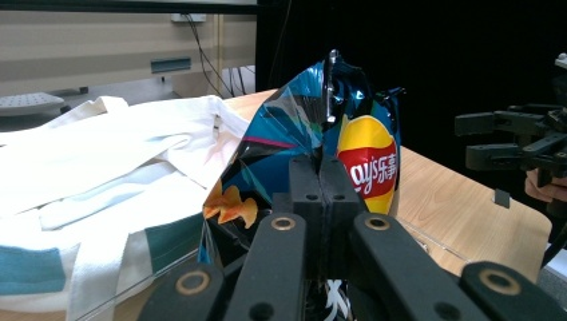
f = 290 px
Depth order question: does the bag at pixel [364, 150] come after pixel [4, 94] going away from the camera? No
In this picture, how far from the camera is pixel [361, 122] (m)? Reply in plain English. The estimated depth of pixel [361, 122] from the camera is 0.131 metres.
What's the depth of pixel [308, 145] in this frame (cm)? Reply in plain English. From the lens, pixel [308, 145] is about 12.3 centimetres away.
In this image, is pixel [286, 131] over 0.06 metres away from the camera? Yes
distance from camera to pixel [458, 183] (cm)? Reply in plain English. Seen from the camera, pixel [458, 183] lies at a depth of 48.3 centimetres.
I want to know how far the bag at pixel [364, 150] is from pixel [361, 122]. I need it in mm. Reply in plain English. Taking depth into account, the bag at pixel [364, 150] and pixel [361, 122] are 13 millimetres apart.
